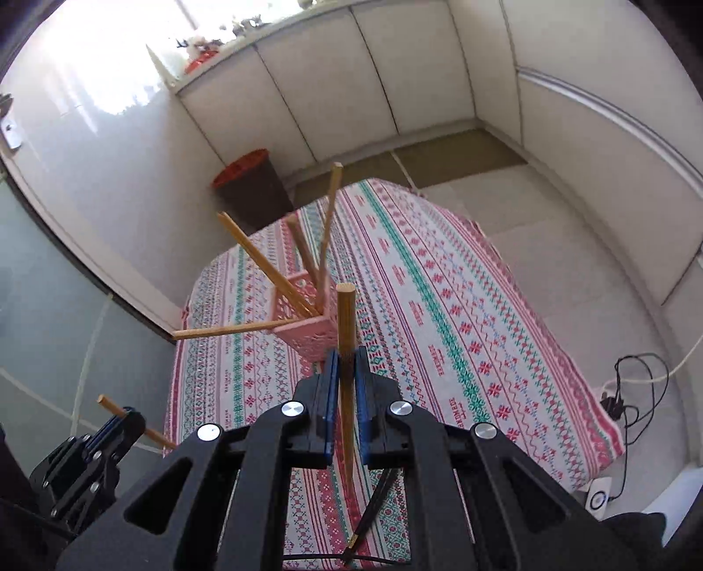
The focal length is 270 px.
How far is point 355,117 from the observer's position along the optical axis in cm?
100.3

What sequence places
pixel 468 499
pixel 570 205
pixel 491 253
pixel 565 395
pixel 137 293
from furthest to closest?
pixel 570 205 → pixel 137 293 → pixel 491 253 → pixel 565 395 → pixel 468 499

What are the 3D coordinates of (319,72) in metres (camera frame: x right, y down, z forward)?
(-0.109, -0.871, 0.819)

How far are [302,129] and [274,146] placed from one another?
0.491 feet

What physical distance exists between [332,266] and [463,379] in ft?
0.907

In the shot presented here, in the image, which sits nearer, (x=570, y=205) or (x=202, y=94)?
(x=570, y=205)

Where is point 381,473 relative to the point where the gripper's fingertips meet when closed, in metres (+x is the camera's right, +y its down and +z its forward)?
(0.036, 0.162, 0.114)

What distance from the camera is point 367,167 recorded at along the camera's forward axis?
1141 millimetres

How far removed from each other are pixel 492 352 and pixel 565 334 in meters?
0.369

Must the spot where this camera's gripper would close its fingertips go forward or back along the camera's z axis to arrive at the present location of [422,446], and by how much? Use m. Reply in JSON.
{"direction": "back", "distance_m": 0.073}

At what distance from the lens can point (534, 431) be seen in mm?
204

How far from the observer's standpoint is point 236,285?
0.525 metres

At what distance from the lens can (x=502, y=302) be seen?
305 mm

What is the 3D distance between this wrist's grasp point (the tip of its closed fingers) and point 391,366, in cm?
20.2

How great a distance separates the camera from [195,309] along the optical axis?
53.0 centimetres

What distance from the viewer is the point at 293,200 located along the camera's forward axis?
1.188 meters

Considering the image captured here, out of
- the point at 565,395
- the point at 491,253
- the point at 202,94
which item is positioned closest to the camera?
the point at 565,395

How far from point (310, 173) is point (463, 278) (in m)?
1.072

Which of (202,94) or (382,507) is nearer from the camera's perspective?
(382,507)

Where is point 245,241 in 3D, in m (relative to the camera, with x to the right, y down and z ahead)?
(-0.118, -0.057, 0.299)

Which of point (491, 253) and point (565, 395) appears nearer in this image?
point (565, 395)

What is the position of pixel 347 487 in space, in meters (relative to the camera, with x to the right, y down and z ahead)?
(0.001, 0.218, 0.242)

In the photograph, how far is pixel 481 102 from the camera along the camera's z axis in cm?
85.8

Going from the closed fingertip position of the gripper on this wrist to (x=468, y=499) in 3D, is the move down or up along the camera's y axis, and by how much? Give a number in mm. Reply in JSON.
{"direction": "down", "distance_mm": 17}

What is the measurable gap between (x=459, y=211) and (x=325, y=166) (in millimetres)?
698

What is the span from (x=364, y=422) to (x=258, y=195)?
105.2 cm

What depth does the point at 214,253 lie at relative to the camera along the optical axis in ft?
2.982
